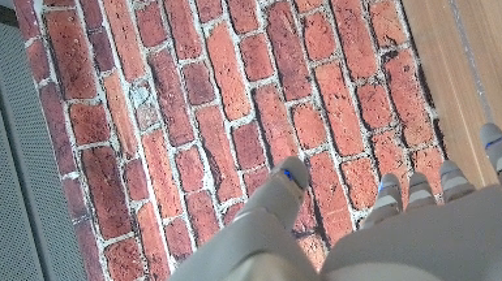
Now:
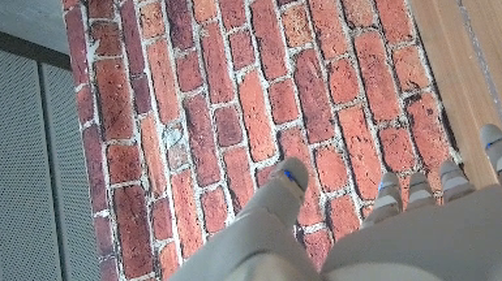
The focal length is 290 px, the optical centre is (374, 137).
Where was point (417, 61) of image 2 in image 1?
[395, 16]
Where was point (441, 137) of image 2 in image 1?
[417, 94]
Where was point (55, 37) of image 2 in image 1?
out of view
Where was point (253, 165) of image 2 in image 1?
[228, 124]
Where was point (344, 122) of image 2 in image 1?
[321, 80]
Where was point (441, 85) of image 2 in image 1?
[418, 41]
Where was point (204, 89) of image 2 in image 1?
[169, 43]
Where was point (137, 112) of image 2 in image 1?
[99, 69]
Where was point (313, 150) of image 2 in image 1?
[290, 108]
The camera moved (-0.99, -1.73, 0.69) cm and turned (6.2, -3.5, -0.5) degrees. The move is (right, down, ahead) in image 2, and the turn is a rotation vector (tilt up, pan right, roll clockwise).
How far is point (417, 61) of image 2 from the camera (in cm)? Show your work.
Match in image 1: (395, 16)
Lens distortion: small, but non-square pixels can throw off triangulation
Depth by eye ≈ 59.0 cm
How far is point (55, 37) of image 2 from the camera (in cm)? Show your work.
Match in image 1: out of view, so can't triangulate
Depth by eye ≈ 128.2 cm
